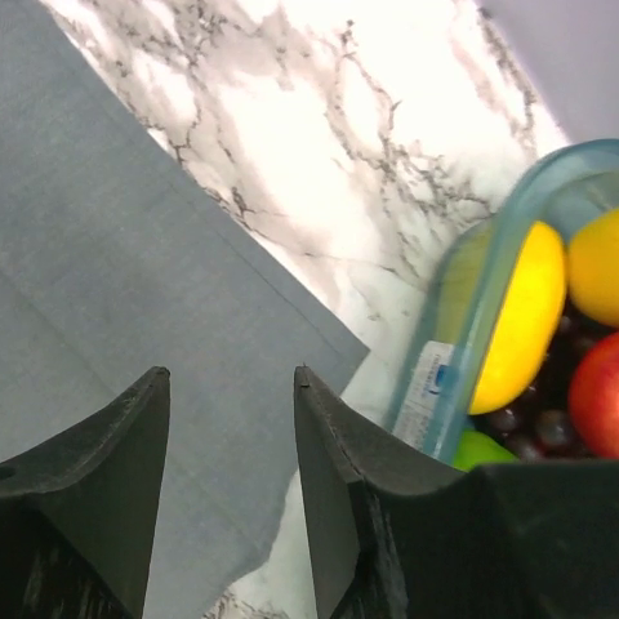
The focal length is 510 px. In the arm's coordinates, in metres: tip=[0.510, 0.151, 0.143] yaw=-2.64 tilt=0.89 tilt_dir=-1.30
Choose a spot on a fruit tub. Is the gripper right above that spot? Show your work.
Fruit tub: at (584, 179)
Where the gripper would land: (174, 347)
Offset right in the image ~ 0.188 m
Offset up in the image ~ 0.081 m
Image right, in the arm's axes = (cos(yaw), sin(yaw)) = (cos(-2.64), sin(-2.64)) = (-0.877, -0.481)
Image up, in the arm's axes = (-sin(yaw), cos(yaw)) = (0.481, -0.877)
Move = offset right * image right + offset up * image up = 0.188 * (-0.877, -0.481) + 0.081 * (0.481, -0.877) = (-0.126, -0.161) m
Goal = tip + move = (0.510, 0.151) + (-0.126, -0.161) = (0.384, -0.010) m
Distance to move = sqrt((-0.126)**2 + (-0.161)**2) = 0.204 m
Lined up (within 0.02 m)? 0.204 >= 0.02, so no
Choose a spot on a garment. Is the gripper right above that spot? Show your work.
Garment: at (31, 257)
Where the gripper would land: (174, 347)
Offset right in the image ~ -0.069 m
Offset up in the image ~ 0.046 m
Image right, in the arm's axes = (cos(yaw), sin(yaw)) = (cos(-2.64), sin(-2.64)) = (-0.877, -0.481)
Image up, in the arm's axes = (-sin(yaw), cos(yaw)) = (0.481, -0.877)
Move = offset right * image right + offset up * image up = -0.069 * (-0.877, -0.481) + 0.046 * (0.481, -0.877) = (0.083, -0.007) m
Goal = tip + move = (0.510, 0.151) + (0.083, -0.007) = (0.593, 0.144) m
Distance to move = sqrt(0.083**2 + (-0.007)**2) = 0.083 m
Lined up (within 0.02 m)? 0.083 >= 0.02, so no
